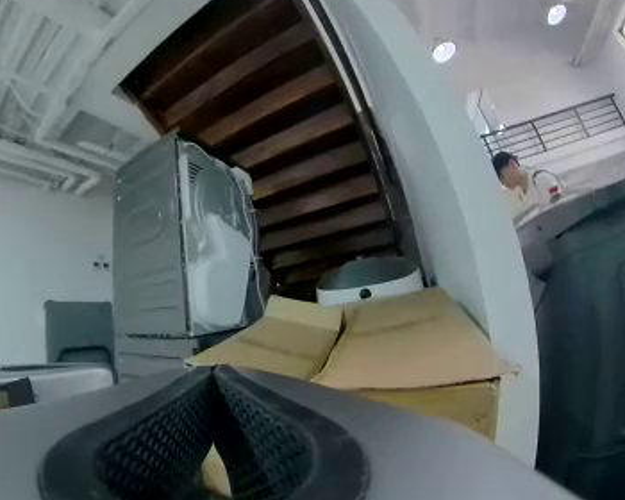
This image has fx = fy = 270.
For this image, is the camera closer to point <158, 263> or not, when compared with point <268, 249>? yes
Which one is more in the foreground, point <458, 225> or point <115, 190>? point <458, 225>
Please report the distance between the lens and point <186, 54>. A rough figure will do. 1.23 m
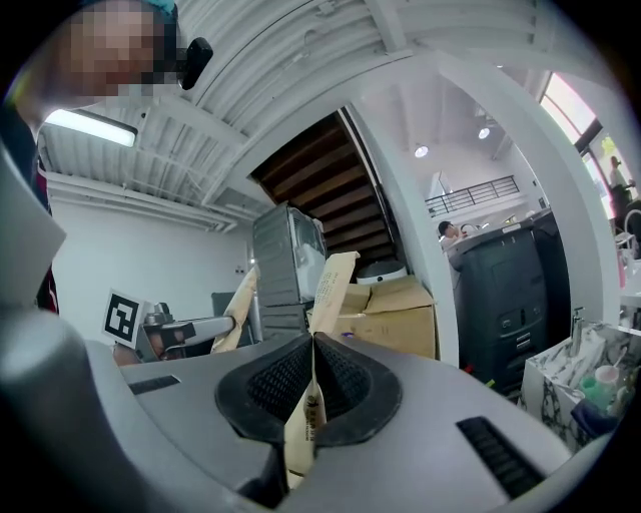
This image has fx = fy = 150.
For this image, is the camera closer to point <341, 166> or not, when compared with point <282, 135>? no
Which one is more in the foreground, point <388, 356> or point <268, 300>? point <388, 356>
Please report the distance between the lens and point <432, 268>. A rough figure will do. 0.61 m
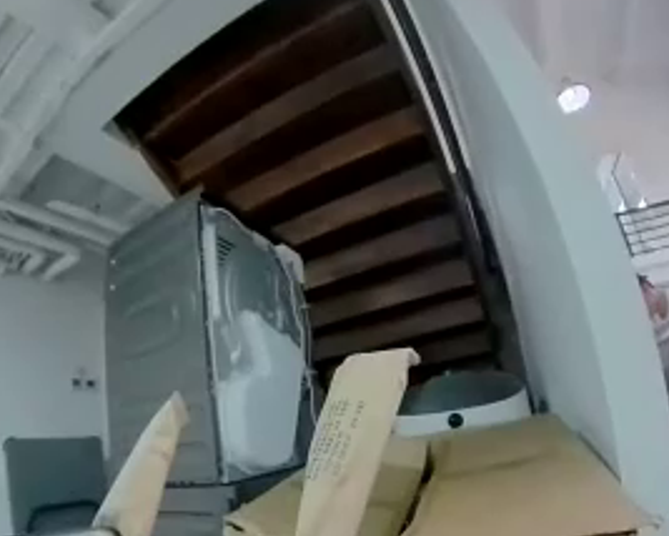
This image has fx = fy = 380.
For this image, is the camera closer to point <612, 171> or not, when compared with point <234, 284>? no
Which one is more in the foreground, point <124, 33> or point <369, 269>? point <124, 33>
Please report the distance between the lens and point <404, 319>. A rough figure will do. 2.25 m
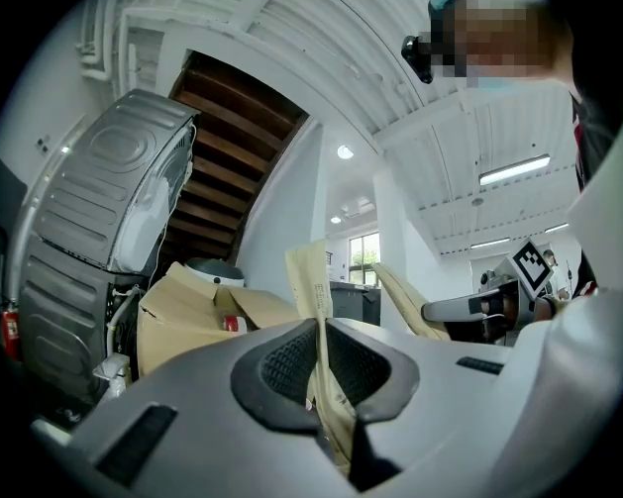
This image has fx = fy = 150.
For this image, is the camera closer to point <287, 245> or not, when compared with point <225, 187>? yes
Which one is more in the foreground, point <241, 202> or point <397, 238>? point <397, 238>
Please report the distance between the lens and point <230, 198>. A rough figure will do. 1.59 m
